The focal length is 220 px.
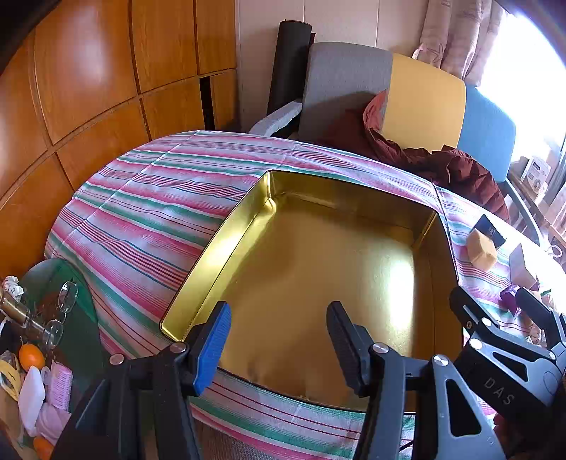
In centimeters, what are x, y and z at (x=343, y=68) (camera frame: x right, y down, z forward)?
(28.9, -78.8, 68.8)

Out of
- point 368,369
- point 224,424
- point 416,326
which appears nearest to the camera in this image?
point 368,369

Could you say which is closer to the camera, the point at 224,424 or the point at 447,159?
the point at 224,424

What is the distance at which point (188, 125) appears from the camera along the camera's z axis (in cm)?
87.2

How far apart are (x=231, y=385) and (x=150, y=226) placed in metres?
0.271

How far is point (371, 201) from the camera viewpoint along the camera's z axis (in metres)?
0.300

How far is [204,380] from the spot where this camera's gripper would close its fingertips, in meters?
0.071

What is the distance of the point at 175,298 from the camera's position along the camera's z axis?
0.176m

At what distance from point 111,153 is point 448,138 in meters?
1.369

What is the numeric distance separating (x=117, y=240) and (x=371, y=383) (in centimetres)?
38.2

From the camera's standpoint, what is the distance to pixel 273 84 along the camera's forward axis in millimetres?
898

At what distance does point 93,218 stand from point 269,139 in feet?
1.504

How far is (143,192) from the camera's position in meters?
0.376

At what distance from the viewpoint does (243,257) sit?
0.272 meters

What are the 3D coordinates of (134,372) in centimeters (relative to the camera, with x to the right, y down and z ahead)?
(-5.6, 4.9, 6.0)

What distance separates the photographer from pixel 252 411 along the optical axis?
15.6cm

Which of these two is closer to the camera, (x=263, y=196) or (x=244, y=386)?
(x=244, y=386)

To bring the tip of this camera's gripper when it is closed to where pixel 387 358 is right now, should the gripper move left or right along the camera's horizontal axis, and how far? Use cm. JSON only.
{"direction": "right", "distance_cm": 4.1}

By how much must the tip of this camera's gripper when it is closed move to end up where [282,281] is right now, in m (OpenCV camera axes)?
(0.006, 0.006, 0.119)

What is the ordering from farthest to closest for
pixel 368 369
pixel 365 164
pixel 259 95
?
1. pixel 259 95
2. pixel 365 164
3. pixel 368 369

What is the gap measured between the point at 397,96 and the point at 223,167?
0.829 m

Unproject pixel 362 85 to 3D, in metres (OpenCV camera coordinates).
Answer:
(0.370, -0.703, 0.699)

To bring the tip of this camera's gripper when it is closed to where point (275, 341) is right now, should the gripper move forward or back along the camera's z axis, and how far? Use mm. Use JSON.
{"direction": "forward", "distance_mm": 74}

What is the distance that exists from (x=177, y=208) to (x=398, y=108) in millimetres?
950

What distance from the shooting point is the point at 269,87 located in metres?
1.051

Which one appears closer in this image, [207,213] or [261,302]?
[261,302]

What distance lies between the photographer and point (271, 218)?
319mm
